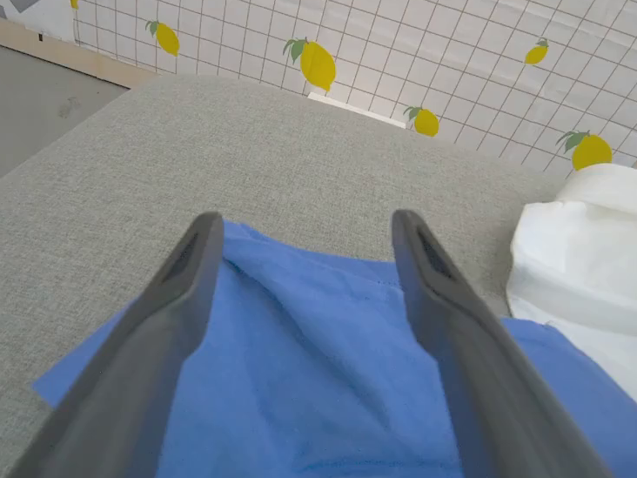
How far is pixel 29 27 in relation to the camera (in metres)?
0.94

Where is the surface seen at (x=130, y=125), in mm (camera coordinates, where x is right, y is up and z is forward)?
(-142, 86, 309)

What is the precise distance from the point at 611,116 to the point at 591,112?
3.7cm

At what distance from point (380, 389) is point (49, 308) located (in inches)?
5.97

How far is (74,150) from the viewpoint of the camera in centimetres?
27.3

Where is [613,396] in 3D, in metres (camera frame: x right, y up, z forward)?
(0.131, -0.070, 0.203)

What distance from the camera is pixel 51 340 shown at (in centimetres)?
18.2

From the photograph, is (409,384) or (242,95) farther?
(242,95)

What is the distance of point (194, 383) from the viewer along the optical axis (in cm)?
18.1

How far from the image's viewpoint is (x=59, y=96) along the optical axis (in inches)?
36.65

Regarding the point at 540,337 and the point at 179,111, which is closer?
the point at 540,337

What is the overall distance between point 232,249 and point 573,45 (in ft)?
2.72

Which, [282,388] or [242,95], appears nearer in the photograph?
[282,388]

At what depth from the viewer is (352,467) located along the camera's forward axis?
16.9cm

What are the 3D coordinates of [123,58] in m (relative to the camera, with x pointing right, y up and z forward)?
(-0.465, 0.429, 0.952)

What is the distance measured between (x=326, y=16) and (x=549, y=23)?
40.5 cm

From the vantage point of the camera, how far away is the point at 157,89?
0.36 meters

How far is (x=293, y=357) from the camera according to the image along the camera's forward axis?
0.644ft

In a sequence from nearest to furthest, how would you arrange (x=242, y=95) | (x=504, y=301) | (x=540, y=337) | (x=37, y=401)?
(x=37, y=401)
(x=540, y=337)
(x=504, y=301)
(x=242, y=95)

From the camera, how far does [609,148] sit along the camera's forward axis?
0.87 m

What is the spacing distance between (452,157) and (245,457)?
29.7 centimetres

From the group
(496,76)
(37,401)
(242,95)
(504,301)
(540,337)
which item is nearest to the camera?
(37,401)

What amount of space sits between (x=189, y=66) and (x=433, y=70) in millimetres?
537
